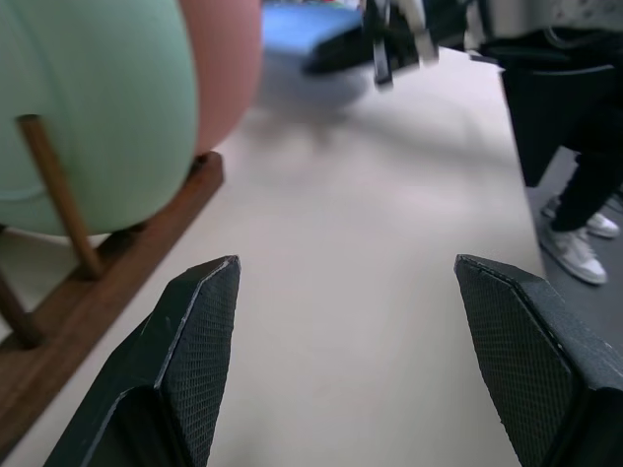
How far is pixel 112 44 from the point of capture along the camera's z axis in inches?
4.63

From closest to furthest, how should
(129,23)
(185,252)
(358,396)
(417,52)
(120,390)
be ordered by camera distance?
(120,390) < (129,23) < (358,396) < (185,252) < (417,52)

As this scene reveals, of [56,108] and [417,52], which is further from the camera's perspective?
[417,52]

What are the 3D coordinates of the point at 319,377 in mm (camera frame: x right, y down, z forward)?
(4, 64, 171)

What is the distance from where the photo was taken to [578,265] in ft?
3.831

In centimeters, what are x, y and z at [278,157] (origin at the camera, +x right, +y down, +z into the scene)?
(-2.6, -6.1, 31.0)

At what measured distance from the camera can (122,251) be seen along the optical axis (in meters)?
0.192

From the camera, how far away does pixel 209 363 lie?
0.076 meters

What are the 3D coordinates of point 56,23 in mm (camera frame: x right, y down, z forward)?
(-73, -61, 111)

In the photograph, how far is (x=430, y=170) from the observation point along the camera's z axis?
12.36 inches

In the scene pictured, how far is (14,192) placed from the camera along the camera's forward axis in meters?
0.162

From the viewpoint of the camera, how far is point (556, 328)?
63mm

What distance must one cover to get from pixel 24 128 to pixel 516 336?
0.154 m

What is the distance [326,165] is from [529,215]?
6.12 inches

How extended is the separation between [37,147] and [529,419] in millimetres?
159

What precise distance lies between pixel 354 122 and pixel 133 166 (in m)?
0.255

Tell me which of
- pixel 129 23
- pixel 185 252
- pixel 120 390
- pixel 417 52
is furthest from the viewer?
pixel 417 52

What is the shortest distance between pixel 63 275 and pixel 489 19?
0.318 m

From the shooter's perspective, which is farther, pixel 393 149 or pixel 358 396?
pixel 393 149

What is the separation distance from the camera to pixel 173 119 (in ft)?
0.467

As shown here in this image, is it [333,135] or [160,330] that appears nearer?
[160,330]

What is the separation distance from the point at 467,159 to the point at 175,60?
0.893 feet

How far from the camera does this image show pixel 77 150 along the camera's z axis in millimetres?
138
